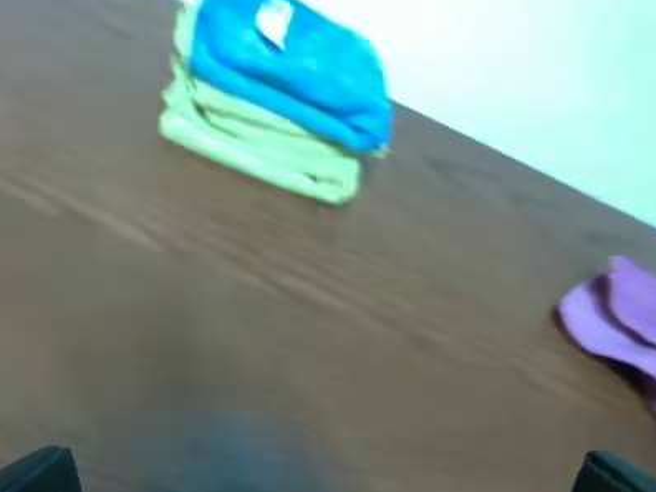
would moving the gripper left put more distance between it and the tag? -> No.
Is the cloth at (x=310, y=78) located at a straight-line distance of at most 20 cm from the gripper's fingertips? -> No.
